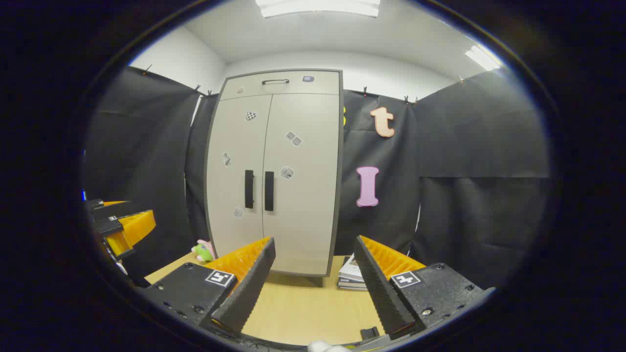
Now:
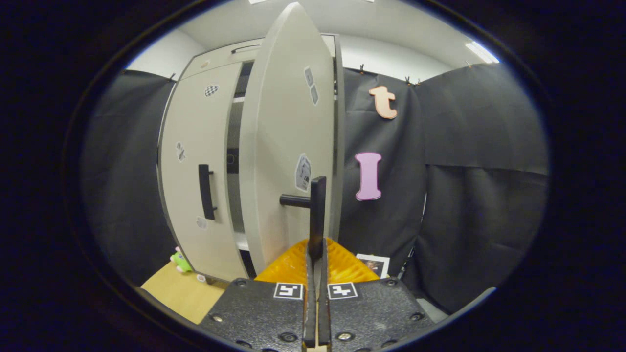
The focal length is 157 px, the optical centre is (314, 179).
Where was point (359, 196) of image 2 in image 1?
[359, 203]
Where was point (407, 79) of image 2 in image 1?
[405, 98]
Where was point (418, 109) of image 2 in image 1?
[414, 126]
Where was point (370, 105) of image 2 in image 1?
[371, 126]
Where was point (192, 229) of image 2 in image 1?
[228, 220]
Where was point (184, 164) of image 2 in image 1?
[230, 168]
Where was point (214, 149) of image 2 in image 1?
[256, 160]
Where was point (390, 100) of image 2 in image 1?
[389, 120]
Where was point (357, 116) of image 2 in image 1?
[359, 135]
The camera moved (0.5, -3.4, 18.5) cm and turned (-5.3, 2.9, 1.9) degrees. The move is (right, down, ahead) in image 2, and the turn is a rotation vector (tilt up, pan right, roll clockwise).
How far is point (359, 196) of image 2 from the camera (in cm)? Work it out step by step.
Same point in image 1: (359, 203)
Lens distortion: small
With the camera's turn undone = (359, 203) rotated by (5.3, -2.9, -1.9) degrees = (351, 187)
Parallax in y = 187 − 196 = -9 px, too small to triangulate
Depth ≈ 87.1 cm
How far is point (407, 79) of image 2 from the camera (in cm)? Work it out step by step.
Same point in image 1: (405, 98)
Lens distortion: too large to triangulate
Depth ≈ 83.2 cm
